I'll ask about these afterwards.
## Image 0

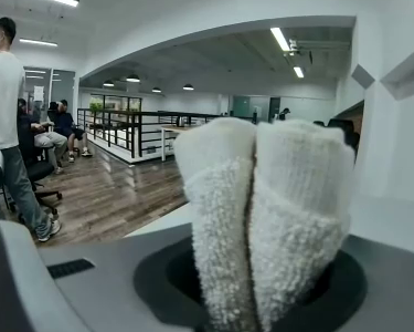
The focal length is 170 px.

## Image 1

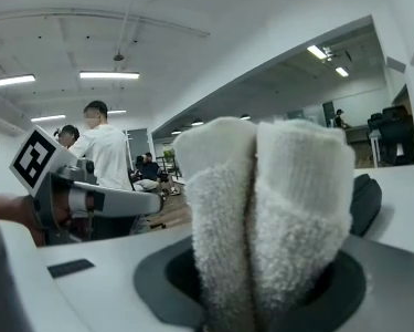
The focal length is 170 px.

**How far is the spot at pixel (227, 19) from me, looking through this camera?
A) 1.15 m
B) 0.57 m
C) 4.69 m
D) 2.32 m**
D) 2.32 m

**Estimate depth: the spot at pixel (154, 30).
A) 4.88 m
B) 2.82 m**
B) 2.82 m

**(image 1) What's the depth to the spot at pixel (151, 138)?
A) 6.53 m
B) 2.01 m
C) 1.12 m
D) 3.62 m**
A) 6.53 m

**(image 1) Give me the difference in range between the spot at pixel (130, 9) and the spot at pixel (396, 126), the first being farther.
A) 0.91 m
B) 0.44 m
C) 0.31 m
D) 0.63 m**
A) 0.91 m

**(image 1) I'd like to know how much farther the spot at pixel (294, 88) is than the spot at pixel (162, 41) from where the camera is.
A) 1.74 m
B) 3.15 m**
A) 1.74 m

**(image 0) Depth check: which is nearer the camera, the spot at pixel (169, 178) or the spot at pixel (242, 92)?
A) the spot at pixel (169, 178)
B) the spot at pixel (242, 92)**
A) the spot at pixel (169, 178)

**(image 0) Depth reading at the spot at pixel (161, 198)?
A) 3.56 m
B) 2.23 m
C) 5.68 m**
B) 2.23 m

